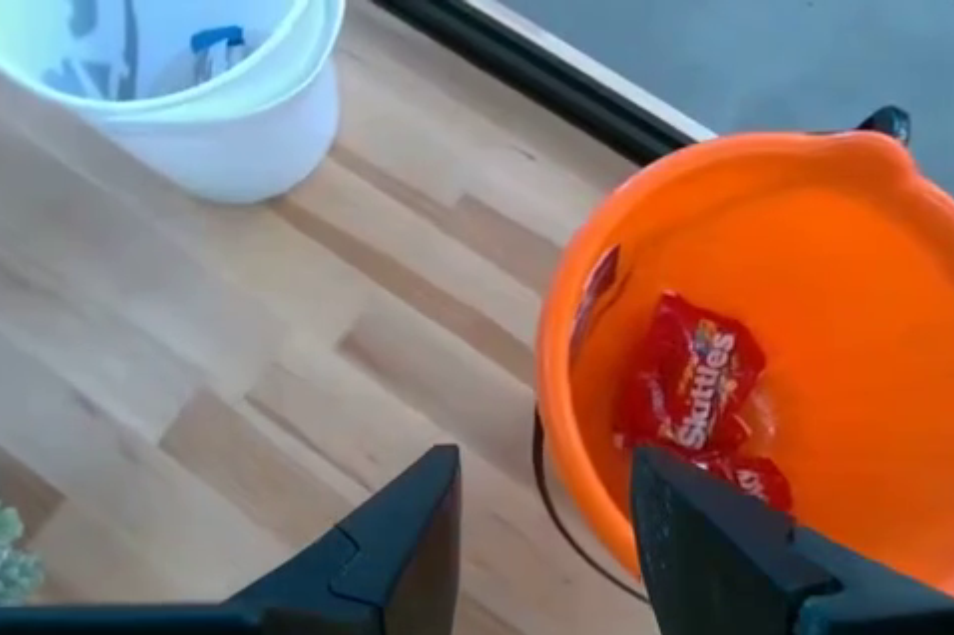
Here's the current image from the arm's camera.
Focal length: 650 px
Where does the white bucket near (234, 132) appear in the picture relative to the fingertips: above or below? above
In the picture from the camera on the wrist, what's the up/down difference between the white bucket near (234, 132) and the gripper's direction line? 5.0 cm up
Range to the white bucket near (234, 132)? about 27.2 cm
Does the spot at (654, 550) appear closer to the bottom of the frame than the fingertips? yes
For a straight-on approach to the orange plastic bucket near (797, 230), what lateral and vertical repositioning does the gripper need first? 10.7 cm to the right / 1.4 cm up
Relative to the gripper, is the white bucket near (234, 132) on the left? yes
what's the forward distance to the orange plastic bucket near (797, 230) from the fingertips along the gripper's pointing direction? about 15.8 cm
